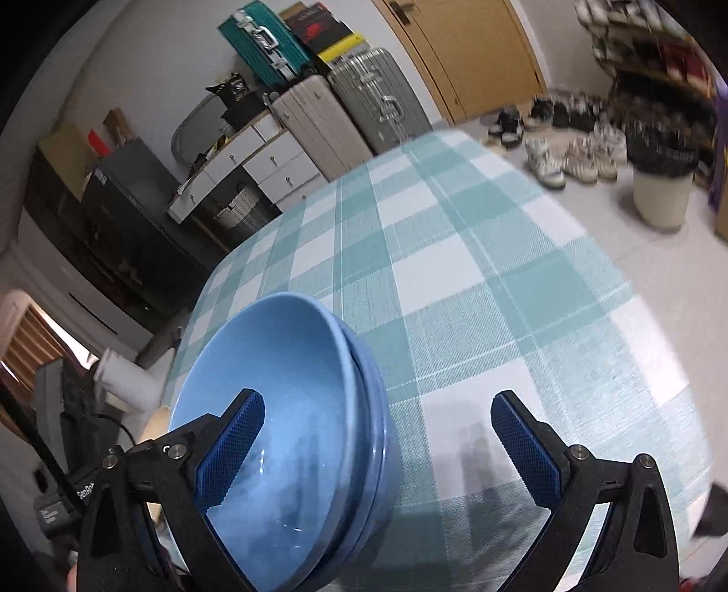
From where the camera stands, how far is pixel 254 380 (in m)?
0.19

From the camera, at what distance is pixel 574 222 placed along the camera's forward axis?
0.20 meters

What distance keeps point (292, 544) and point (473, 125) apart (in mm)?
2103

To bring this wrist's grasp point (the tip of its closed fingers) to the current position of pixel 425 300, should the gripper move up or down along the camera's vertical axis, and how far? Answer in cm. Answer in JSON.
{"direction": "up", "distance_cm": 4.9}

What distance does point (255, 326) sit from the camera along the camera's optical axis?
175 millimetres

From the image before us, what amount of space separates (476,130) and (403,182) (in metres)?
1.54

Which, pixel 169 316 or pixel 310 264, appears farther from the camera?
pixel 169 316

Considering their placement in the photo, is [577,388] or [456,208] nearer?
[577,388]

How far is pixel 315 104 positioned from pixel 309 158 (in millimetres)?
319

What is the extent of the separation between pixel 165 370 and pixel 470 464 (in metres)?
0.96

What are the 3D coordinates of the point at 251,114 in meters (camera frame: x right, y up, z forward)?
(-0.682, 1.092, 1.121)

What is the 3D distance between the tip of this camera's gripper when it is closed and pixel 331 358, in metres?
0.05

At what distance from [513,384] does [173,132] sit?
241.3 centimetres

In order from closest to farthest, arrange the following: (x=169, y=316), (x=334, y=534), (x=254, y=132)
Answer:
(x=334, y=534), (x=254, y=132), (x=169, y=316)

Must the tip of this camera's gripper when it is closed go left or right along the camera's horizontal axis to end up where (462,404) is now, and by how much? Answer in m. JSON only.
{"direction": "right", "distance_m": 0.055}

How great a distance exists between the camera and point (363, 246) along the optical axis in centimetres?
33.8

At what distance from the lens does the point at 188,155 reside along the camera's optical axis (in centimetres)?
146.2

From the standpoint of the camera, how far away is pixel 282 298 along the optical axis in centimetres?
15.0

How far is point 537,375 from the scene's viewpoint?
0.510 feet

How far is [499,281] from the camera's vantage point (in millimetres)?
211

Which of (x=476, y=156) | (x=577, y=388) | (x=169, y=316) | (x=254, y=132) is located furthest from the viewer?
(x=169, y=316)

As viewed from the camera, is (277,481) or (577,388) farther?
(277,481)

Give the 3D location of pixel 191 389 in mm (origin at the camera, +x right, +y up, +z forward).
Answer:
(-137, -55, 168)

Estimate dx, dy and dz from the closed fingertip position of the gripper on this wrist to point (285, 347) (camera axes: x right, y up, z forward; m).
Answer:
(-0.062, 0.015, 0.049)

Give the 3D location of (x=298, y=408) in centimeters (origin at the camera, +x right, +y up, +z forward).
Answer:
(-5.7, -6.9, 19.3)

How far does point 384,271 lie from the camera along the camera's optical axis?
290mm

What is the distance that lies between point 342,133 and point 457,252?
1.35 m
